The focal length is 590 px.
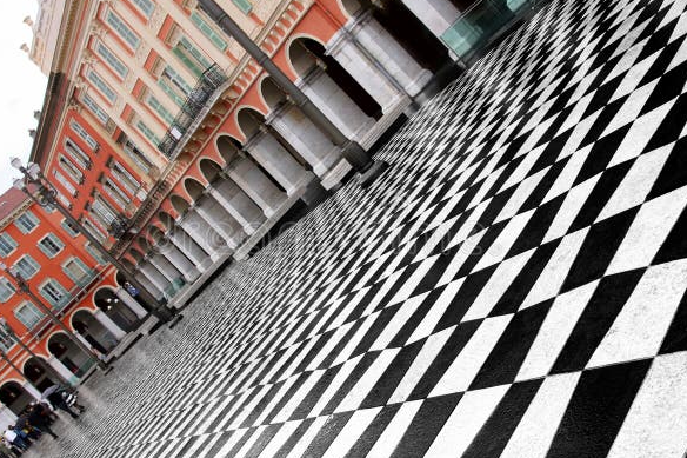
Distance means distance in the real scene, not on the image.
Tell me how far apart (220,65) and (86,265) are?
25737 millimetres

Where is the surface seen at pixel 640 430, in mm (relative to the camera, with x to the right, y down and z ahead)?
(1065, 721, 2155)

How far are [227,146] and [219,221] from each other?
439 centimetres

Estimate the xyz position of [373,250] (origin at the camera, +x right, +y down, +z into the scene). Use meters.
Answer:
(0.41, 0.29, 8.17)

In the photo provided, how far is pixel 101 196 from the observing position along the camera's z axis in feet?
115

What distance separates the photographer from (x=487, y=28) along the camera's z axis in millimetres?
13131

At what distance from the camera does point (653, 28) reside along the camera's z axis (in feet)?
19.9

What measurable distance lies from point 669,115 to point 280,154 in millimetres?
18098

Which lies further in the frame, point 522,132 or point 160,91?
point 160,91

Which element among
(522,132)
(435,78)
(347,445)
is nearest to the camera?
(347,445)

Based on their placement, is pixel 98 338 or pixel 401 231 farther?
pixel 98 338

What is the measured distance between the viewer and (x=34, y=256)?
38775 mm

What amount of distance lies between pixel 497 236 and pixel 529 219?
36cm

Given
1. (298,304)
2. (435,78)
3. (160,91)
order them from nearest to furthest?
(298,304)
(435,78)
(160,91)

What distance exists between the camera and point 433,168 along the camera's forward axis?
9.08 metres

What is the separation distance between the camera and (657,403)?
86.2 inches

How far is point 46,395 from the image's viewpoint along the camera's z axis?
76.1ft

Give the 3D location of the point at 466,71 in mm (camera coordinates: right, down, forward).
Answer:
(2930, -3767, 14084)

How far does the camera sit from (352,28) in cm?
1631

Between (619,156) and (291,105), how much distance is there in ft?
52.6

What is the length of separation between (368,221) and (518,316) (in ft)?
21.4

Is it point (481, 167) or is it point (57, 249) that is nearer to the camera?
point (481, 167)

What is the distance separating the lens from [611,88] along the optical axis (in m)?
5.55
